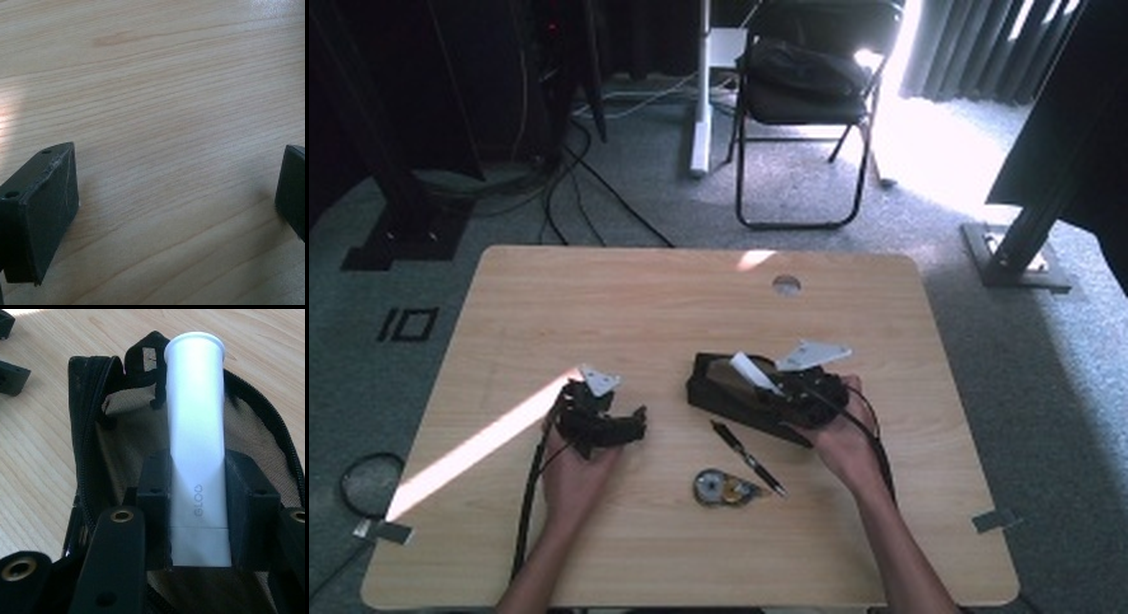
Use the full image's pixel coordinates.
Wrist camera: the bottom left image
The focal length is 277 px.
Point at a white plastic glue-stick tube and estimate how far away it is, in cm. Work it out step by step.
Position in the image: (195, 424)
Edge pixels: (170, 450), (223, 448)
Size in the image = sqrt((223 - 170)**2 + (450 - 448)**2) = 53 px
Physical size ~ 2.1 cm
Distance = focal length * physical size / size in the image = 277 * 2.1 / 53 = 11.0 cm
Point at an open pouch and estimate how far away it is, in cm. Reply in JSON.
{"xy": [92, 416], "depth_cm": 12.3}
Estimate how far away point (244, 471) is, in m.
0.089
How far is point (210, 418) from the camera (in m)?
0.112
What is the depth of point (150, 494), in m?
0.077
